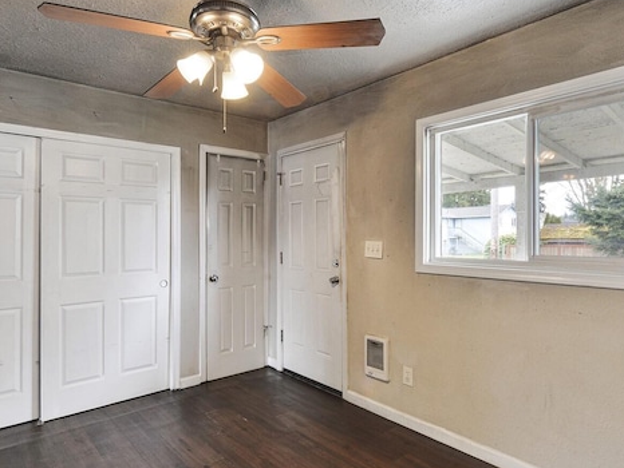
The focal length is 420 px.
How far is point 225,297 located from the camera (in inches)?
148

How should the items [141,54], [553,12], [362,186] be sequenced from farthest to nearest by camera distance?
[362,186] > [141,54] > [553,12]

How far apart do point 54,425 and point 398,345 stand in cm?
238

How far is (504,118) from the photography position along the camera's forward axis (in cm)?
236

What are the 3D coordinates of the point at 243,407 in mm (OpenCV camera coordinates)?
(-510, 1290, 3087)

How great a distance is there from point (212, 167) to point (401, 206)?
1.75 metres

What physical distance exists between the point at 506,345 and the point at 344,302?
4.22 feet

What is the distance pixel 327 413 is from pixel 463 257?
1472mm

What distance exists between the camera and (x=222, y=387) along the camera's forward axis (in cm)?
349

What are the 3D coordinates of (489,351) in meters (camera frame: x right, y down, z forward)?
(1.00, 0.66, 2.33)

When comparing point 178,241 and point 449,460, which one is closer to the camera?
point 449,460

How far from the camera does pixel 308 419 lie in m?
2.88

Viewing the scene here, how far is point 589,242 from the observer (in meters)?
2.03

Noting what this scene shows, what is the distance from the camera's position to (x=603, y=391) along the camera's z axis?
6.24ft

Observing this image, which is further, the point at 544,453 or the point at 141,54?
the point at 141,54

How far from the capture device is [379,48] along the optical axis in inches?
97.5

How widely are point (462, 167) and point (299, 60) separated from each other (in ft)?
4.02

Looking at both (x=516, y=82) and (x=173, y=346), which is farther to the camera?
(x=173, y=346)

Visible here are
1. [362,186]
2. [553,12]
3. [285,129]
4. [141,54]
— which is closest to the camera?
[553,12]

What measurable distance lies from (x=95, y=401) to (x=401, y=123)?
2972 millimetres

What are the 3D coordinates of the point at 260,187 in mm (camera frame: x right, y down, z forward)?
(-483, -432, 3970)

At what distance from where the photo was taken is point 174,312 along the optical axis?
3456mm

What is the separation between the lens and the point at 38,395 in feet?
9.47
